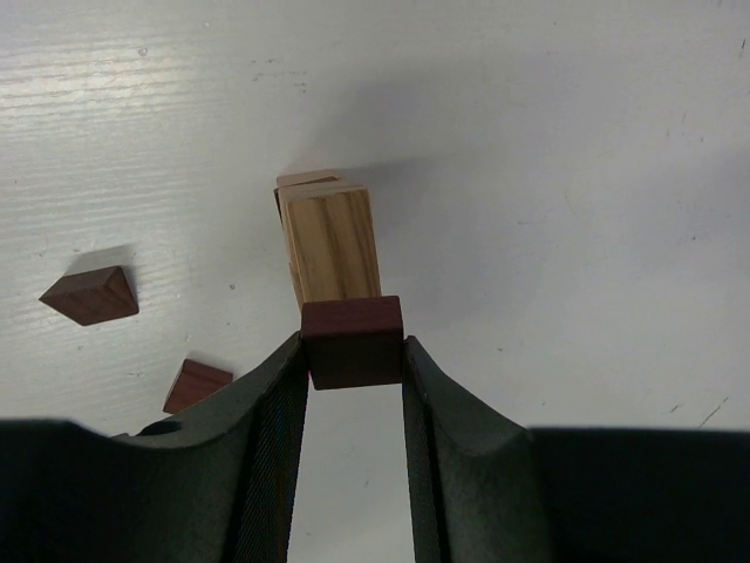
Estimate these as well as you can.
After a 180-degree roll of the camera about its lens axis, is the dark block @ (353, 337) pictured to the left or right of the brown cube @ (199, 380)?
Left.
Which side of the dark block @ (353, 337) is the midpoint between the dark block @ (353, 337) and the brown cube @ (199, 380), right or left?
Left.
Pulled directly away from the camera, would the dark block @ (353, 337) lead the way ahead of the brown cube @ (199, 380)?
No.
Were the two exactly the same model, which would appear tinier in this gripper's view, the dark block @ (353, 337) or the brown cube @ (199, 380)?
The brown cube.
